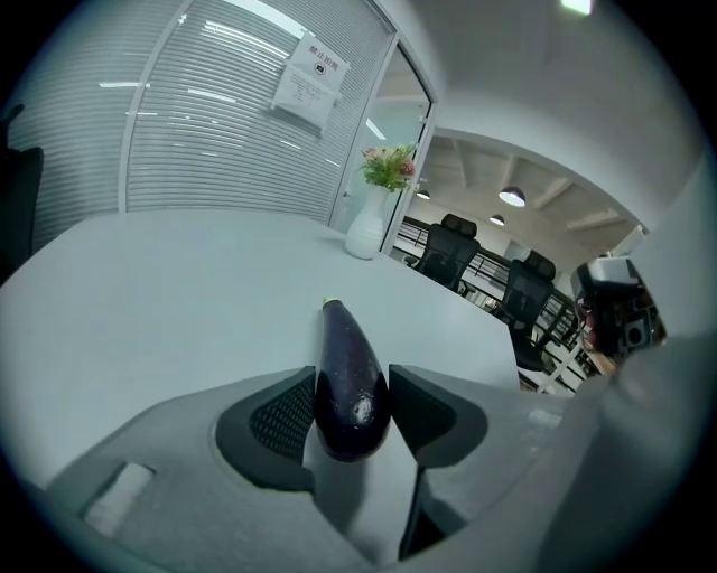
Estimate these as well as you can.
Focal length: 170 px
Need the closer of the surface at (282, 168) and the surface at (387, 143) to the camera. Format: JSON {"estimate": "surface at (282, 168)"}
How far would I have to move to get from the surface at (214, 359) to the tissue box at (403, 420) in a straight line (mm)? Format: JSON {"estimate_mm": null}
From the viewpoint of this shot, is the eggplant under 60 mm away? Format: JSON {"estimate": false}
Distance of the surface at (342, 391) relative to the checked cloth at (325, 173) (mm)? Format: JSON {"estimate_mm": null}
